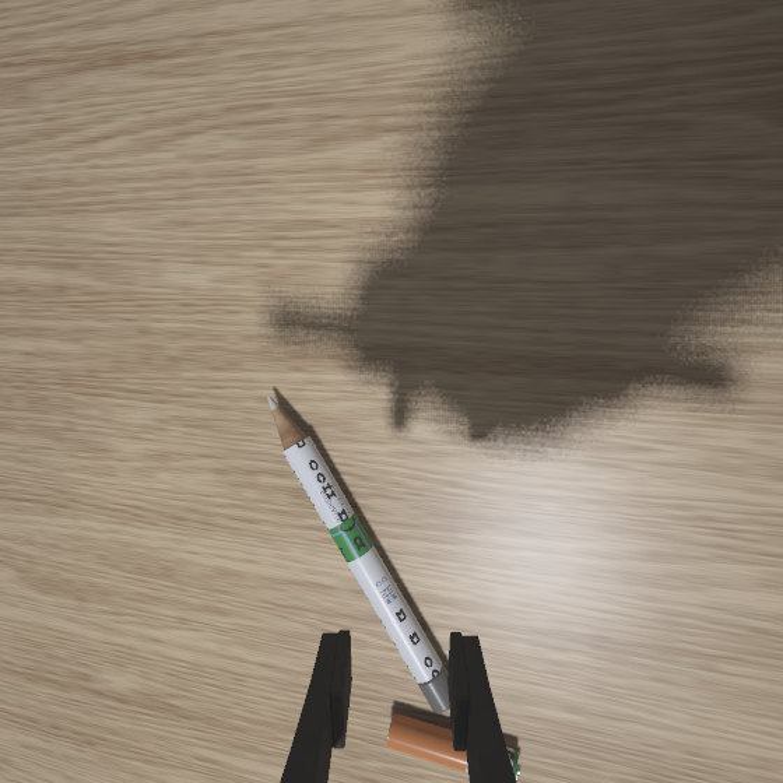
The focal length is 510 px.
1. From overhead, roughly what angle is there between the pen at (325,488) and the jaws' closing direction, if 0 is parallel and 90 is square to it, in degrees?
58°
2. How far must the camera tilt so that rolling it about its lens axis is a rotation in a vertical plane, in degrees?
73°
